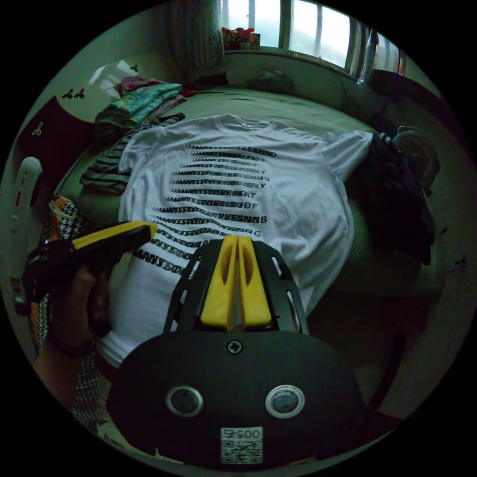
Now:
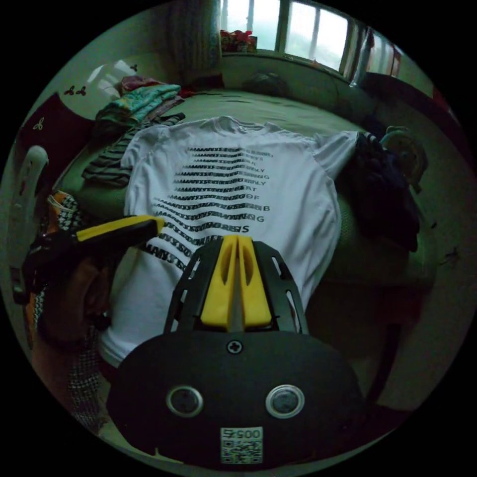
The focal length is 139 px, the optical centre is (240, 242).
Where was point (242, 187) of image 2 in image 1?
[241, 191]
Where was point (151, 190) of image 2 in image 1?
[147, 193]
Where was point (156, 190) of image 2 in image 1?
[153, 193]
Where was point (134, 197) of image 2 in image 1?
[131, 201]
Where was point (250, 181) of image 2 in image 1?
[249, 185]
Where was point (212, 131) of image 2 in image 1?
[213, 129]
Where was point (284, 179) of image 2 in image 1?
[290, 180]
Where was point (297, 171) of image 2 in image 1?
[304, 171]
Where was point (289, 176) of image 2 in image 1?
[295, 177]
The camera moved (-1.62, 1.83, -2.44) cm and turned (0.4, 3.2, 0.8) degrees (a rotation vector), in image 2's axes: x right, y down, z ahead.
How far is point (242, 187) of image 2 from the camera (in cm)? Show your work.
Match in image 1: (241, 191)
Lens distortion: small
With the camera's turn undone = (241, 191) rotated by (-0.4, -3.2, -0.8) degrees = (233, 192)
Parallax in x = 233 - 242 = -9 px, too small to triangulate
Depth by eye ~ 26.8 cm
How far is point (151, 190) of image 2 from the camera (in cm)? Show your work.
Match in image 1: (147, 193)
Lens distortion: too large to triangulate
Depth by eye ~ 27.6 cm
